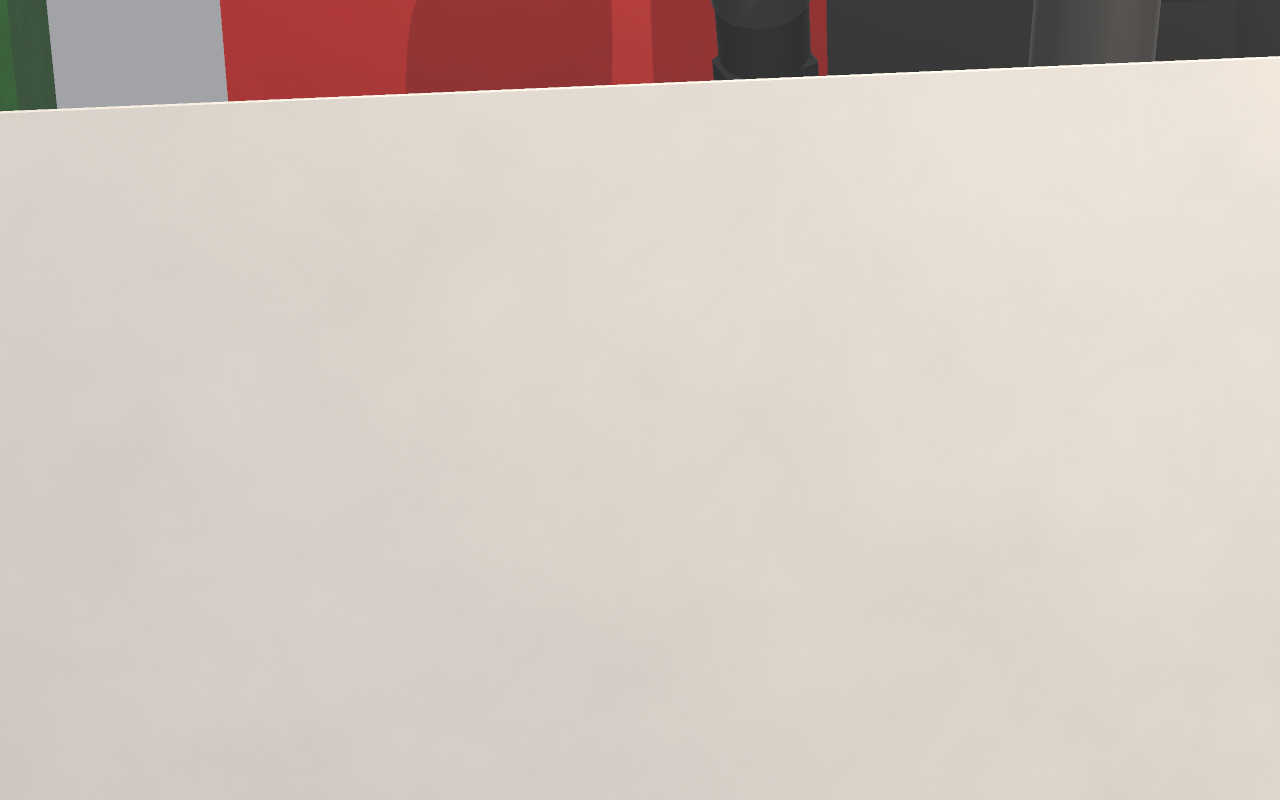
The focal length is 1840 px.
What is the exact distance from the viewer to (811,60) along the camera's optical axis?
1.289 metres

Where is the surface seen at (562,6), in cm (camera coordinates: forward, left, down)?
(155.1, 6.5, -33.2)

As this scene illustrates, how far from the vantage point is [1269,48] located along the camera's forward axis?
1.286 m

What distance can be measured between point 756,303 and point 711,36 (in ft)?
3.452

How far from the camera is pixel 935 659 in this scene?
58.4 centimetres

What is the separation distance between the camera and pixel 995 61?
1336mm

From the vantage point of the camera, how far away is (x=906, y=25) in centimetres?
134.7

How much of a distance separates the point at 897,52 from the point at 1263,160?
2.657 feet

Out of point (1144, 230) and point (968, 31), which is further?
point (968, 31)

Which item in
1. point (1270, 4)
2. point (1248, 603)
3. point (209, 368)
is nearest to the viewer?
point (209, 368)

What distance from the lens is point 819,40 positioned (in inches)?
62.19

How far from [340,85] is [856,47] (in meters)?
0.451

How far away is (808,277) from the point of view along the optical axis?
0.556 metres

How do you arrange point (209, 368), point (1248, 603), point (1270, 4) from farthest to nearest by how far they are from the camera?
point (1270, 4), point (1248, 603), point (209, 368)

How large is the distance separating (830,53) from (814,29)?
22.0 centimetres

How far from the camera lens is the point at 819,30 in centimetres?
157.8

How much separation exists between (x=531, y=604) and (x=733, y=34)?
2.486ft

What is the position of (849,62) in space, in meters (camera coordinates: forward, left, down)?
(1.364, -0.156, -0.251)

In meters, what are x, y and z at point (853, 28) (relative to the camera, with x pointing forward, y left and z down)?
(1.358, -0.158, -0.275)

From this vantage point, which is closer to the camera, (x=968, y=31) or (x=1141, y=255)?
(x=1141, y=255)

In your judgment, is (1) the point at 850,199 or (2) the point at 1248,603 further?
(2) the point at 1248,603

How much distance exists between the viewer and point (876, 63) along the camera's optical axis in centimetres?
135.9

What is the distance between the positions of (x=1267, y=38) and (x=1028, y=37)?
6.46 inches
